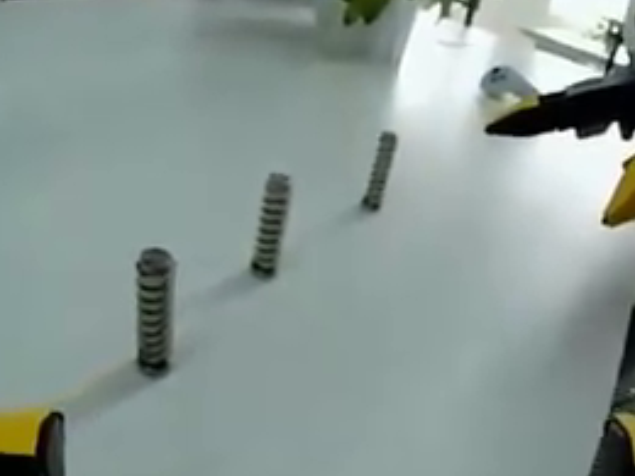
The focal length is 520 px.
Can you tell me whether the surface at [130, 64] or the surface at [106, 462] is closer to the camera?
surface at [106, 462]

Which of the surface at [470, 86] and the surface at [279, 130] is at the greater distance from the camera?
surface at [470, 86]

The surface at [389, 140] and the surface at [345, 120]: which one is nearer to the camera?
surface at [389, 140]

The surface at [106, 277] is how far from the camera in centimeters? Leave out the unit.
25.7

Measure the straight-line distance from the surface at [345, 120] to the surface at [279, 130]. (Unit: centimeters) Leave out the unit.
9.4

